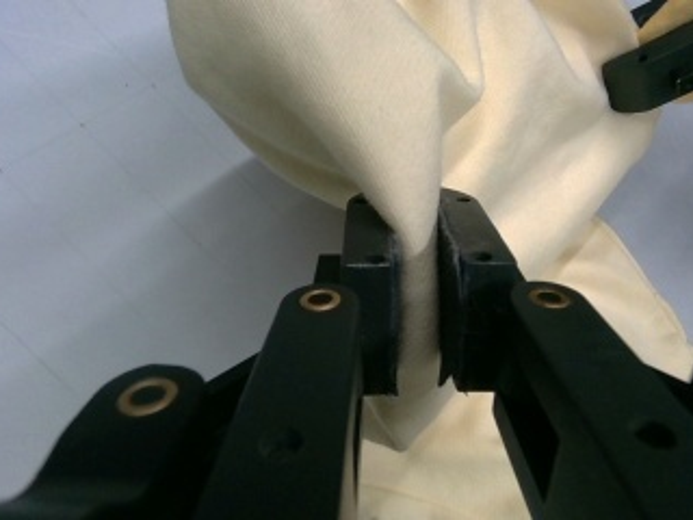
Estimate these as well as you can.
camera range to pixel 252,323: 17.5cm
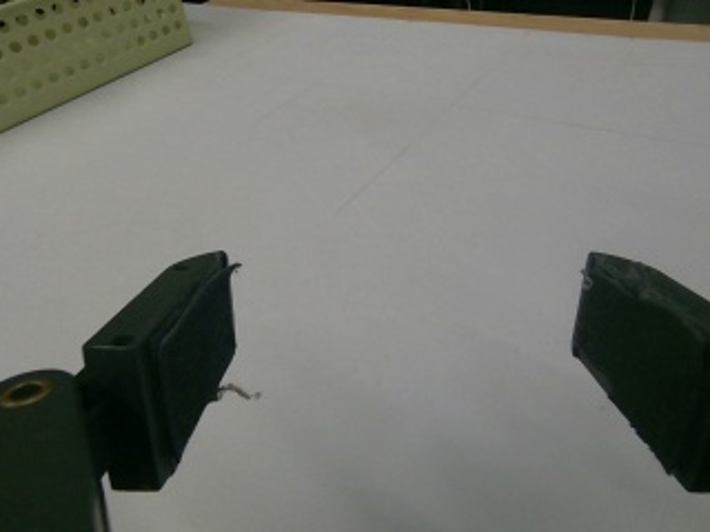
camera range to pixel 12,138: 38.4cm
